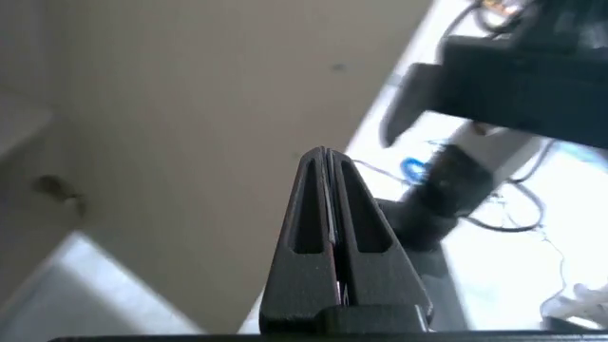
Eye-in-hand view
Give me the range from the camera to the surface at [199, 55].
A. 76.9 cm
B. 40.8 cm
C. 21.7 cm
B. 40.8 cm
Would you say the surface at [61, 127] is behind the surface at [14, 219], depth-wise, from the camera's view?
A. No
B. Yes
A. No
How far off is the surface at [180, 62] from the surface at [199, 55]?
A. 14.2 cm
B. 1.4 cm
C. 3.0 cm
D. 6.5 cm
C. 3.0 cm
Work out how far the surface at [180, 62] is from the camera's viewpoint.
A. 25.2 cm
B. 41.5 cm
B. 41.5 cm
